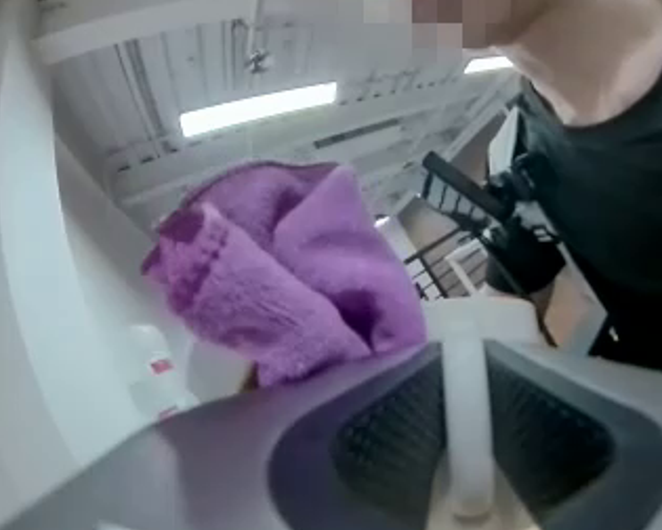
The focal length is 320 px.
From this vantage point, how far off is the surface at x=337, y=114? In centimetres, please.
337.3 cm
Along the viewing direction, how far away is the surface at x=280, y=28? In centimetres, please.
200.6 cm
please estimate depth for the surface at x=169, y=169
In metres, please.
2.945 m
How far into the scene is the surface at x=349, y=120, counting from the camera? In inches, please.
134.7 in
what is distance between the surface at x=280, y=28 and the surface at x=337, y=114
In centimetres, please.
145.2 cm
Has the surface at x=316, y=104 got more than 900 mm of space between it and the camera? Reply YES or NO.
YES
